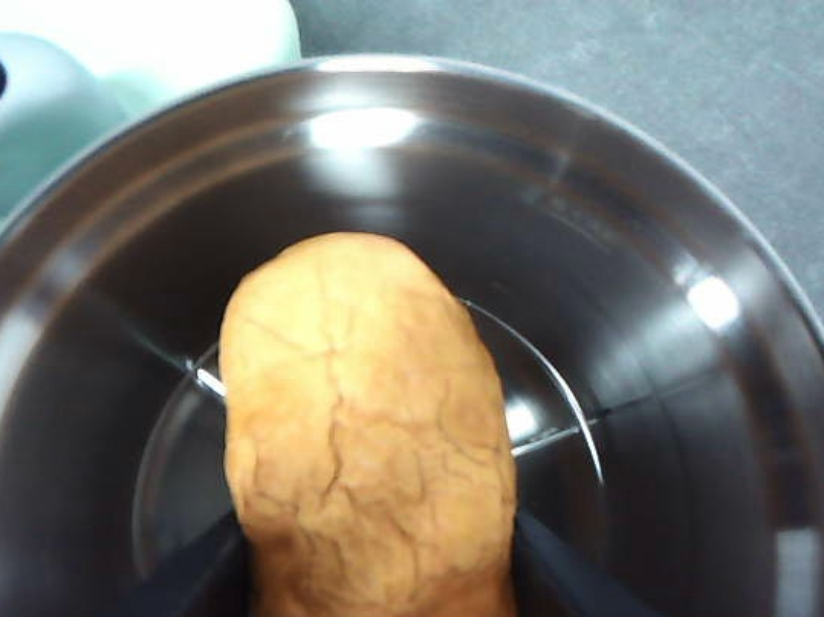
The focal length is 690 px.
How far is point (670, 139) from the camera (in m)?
0.290
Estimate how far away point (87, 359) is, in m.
0.128
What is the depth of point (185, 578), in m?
0.095
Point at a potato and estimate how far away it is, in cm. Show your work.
Position in the image: (372, 472)
Edge pixels: (231, 493), (516, 476)
Size in the image = √((516 − 231)² + (493 − 476)²) = 286 px
Real size ≈ 4.6 cm
Depth = focal length × real size / size in the image = 690 × 4.6 / 286 = 11.1 cm
